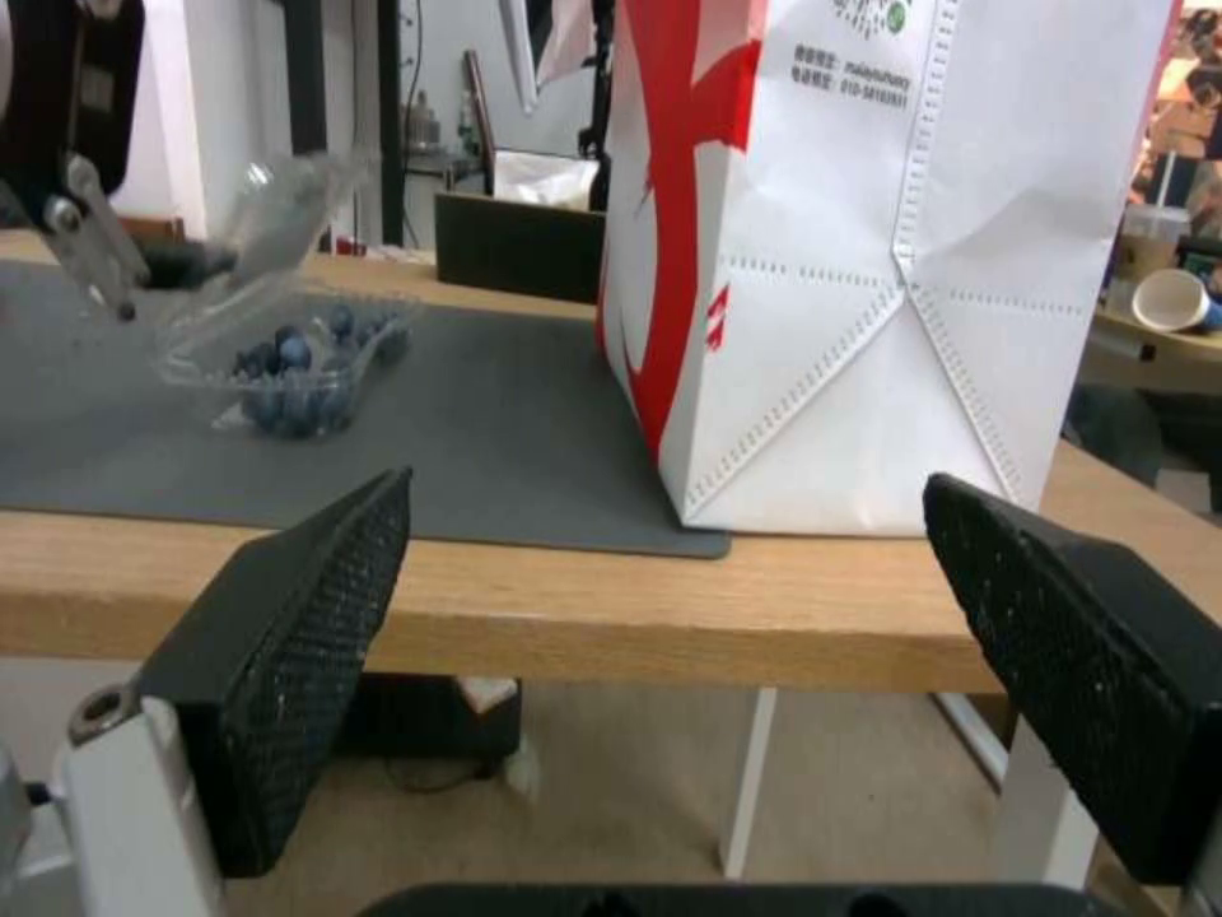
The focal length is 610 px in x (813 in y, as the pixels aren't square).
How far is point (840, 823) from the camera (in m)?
1.234
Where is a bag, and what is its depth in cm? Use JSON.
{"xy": [863, 212], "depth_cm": 25.3}
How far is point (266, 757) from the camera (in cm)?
7.2
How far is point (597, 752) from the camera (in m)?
1.296
